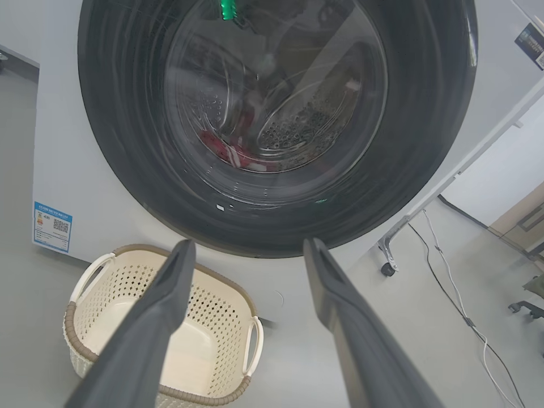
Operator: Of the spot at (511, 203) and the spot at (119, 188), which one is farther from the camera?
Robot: the spot at (511, 203)
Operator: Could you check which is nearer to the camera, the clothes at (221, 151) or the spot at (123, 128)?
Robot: the spot at (123, 128)
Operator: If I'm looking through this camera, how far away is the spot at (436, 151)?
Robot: roughly 39 centimeters
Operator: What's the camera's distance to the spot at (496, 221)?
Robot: roughly 331 centimeters
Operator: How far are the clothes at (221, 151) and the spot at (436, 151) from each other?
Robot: roughly 31 centimeters
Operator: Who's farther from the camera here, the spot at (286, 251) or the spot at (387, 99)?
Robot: the spot at (286, 251)
